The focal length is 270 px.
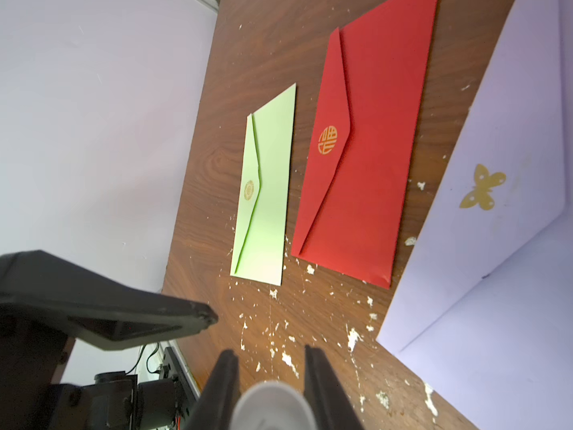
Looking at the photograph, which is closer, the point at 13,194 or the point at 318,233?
the point at 318,233

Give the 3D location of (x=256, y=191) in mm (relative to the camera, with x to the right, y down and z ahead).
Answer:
(-45, -32, 387)

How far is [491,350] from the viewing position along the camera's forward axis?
6.30 inches

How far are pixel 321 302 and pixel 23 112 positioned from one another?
66.6cm

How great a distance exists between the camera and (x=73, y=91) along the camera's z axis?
0.529m

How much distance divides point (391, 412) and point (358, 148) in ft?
0.649

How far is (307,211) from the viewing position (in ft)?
0.958

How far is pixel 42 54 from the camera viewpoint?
1.608 ft

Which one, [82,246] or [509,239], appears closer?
[509,239]

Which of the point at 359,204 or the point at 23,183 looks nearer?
the point at 359,204

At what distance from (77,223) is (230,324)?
46.0 cm

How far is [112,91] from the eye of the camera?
0.571 m

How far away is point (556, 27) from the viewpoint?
0.163 metres

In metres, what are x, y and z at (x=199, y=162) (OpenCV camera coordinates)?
(-0.209, -0.116, 0.618)

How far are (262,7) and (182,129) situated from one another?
33.4cm

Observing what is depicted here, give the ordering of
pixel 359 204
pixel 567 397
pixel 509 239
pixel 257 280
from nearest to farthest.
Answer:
pixel 567 397
pixel 509 239
pixel 359 204
pixel 257 280

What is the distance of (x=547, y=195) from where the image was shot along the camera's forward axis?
6.07 inches

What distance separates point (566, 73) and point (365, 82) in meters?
0.140

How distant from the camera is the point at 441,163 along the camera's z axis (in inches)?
7.89

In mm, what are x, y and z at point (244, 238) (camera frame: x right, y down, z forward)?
(-62, 32, 385)

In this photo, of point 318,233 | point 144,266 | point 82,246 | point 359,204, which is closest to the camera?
point 359,204

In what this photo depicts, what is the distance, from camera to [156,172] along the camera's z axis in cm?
65.0

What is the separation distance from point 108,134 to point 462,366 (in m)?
0.709
